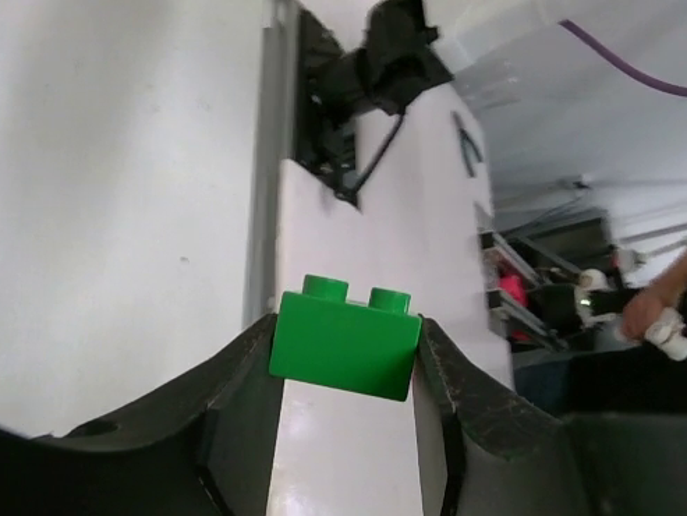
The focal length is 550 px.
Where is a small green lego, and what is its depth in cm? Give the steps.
Location: (332, 342)
Opposite edges: (278, 322), (413, 349)
Size in the image = sqrt((413 - 278)^2 + (349 - 322)^2) = 138 px
Actual size ≈ 3.0 cm
Distance from the camera = focal length * actual size / size in the image = 550 * 3.0 / 138 = 12.0 cm
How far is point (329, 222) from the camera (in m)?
0.539
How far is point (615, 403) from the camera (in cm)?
95.0
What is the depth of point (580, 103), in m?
1.228
